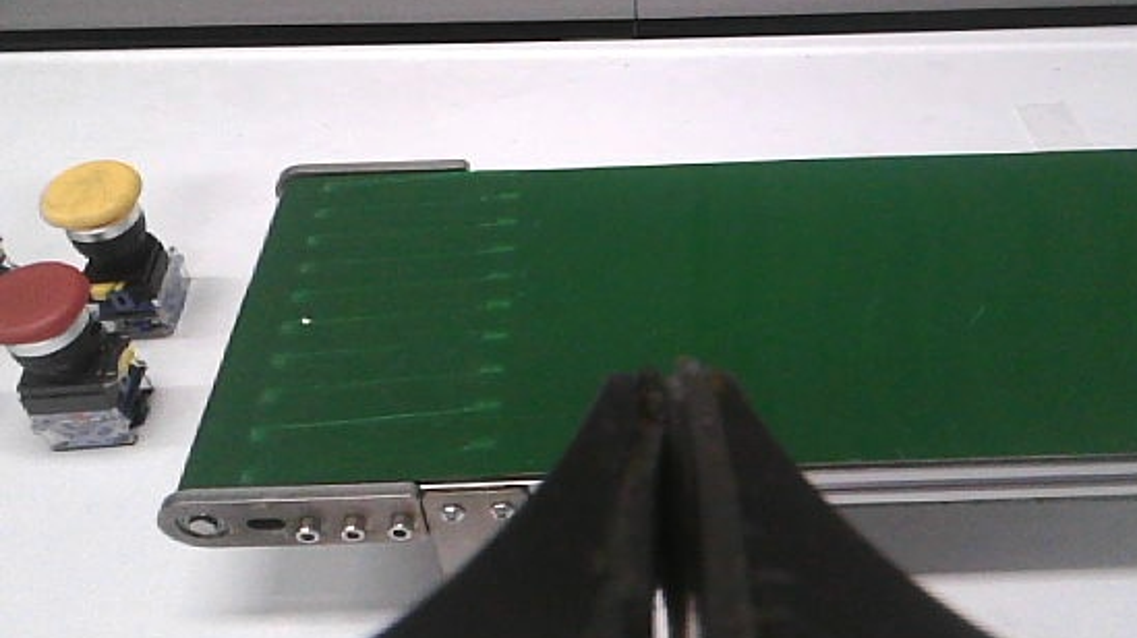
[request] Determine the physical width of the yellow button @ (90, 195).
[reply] 3.7 cm
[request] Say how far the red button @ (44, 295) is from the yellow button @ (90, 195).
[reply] 5.4 cm
